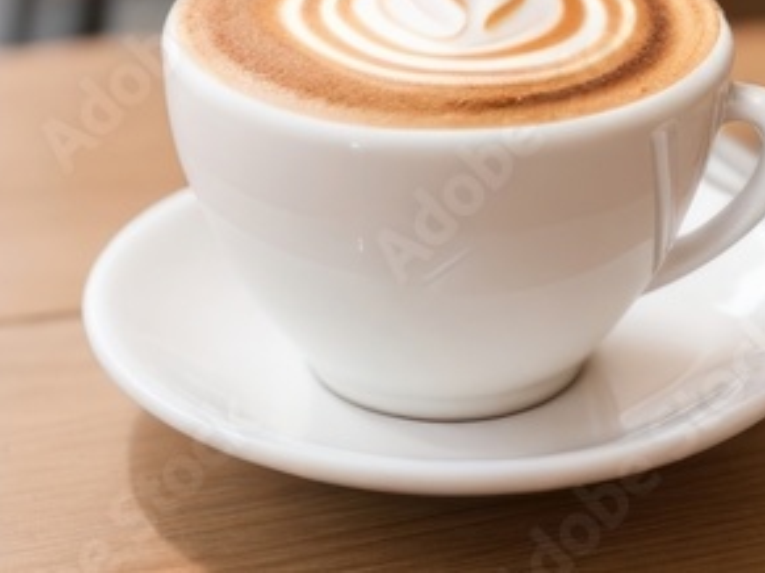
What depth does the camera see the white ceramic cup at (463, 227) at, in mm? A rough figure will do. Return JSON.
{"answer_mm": 494}
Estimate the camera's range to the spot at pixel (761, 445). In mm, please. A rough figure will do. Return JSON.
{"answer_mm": 558}
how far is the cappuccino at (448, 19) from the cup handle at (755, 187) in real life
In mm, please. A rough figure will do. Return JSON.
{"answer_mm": 70}
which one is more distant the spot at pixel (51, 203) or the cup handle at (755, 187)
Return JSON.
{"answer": "spot at pixel (51, 203)"}
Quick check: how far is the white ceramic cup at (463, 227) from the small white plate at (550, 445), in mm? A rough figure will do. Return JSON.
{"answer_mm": 55}
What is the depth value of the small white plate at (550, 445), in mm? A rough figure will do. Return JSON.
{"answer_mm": 525}
